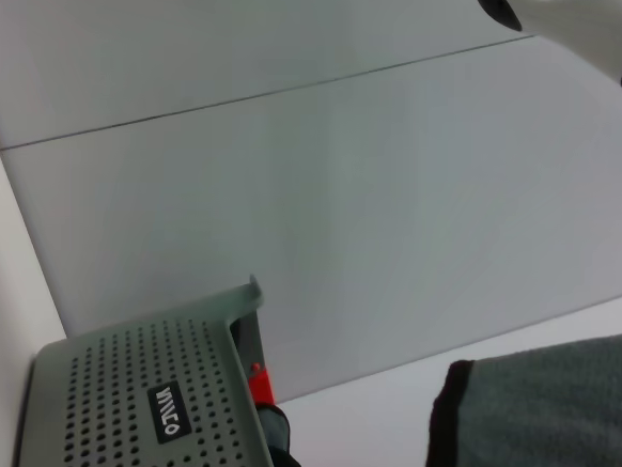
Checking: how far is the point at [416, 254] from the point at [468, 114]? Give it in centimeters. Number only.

16.9

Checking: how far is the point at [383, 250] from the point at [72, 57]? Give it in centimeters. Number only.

38.1

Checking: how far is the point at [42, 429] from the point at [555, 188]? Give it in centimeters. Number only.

60.4

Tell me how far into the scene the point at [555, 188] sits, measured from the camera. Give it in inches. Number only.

30.3

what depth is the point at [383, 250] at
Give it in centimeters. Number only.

74.4

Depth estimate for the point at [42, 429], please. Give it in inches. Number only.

16.9

